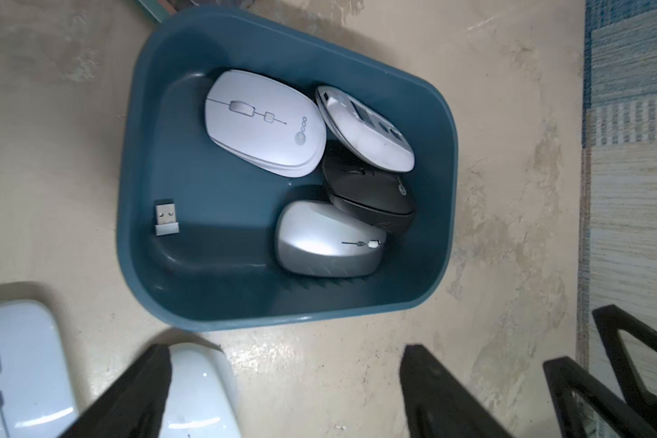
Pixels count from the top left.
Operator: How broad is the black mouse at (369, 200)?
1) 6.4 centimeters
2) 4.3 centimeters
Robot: 2
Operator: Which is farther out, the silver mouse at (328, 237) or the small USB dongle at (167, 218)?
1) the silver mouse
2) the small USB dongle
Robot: 1
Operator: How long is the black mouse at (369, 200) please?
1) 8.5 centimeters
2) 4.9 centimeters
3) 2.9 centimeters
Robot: 1
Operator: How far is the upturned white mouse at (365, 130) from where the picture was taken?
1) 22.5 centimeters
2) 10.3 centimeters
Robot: 1
